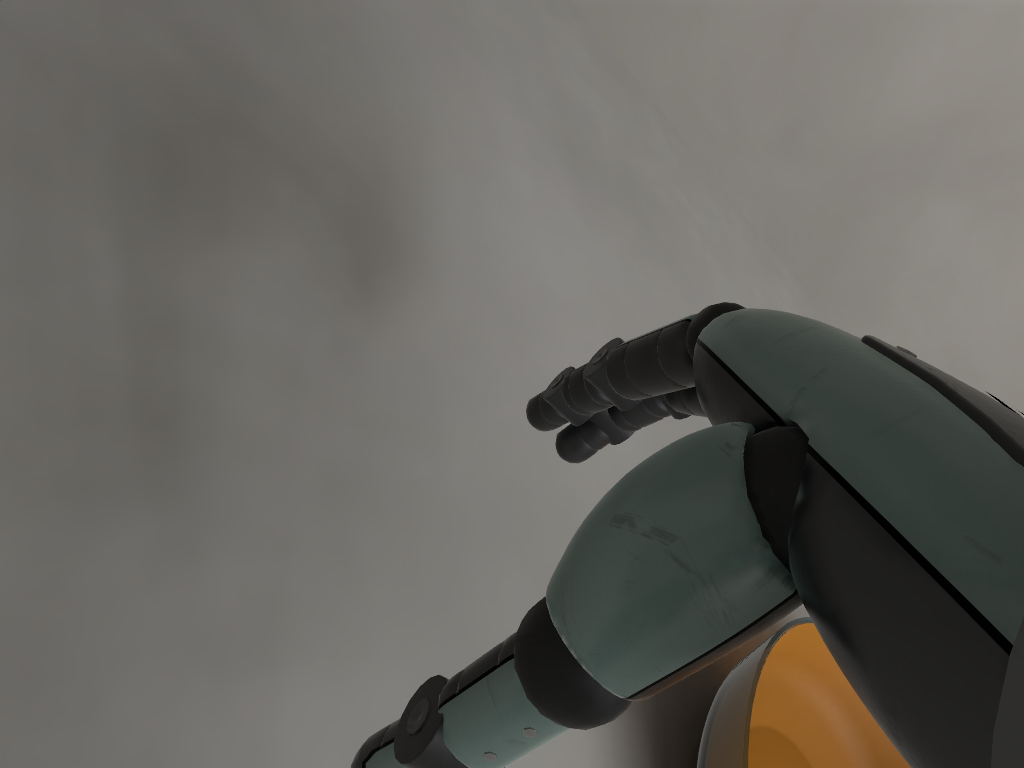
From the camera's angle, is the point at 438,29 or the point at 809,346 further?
the point at 438,29

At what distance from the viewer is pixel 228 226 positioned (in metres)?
0.241

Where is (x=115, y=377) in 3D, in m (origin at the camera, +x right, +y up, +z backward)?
(-0.121, 0.002, -0.191)

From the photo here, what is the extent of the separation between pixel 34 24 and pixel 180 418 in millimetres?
156

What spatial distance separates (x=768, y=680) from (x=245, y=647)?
0.839ft

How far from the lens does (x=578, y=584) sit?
83 mm

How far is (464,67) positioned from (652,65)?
63.0 cm

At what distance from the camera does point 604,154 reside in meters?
0.497

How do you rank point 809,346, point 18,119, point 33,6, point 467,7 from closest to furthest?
point 809,346 < point 18,119 < point 33,6 < point 467,7

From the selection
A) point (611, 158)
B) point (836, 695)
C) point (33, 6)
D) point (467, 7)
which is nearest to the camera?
point (33, 6)

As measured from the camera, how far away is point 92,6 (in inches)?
9.58

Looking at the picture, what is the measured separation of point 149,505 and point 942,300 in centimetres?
112.2

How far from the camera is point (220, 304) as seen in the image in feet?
0.737

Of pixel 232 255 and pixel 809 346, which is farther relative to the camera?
pixel 232 255

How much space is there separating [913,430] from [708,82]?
3.258 ft

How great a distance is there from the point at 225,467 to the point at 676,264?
15.33 inches

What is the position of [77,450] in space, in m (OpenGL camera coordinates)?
(-0.122, -0.019, -0.177)

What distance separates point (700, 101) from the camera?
936 mm

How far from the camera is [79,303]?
0.194m

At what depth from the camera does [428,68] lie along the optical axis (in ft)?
1.254

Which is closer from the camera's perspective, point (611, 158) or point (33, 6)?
point (33, 6)

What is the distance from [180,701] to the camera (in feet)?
0.549

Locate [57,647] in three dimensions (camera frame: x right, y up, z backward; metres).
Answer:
(-0.113, -0.065, -0.156)
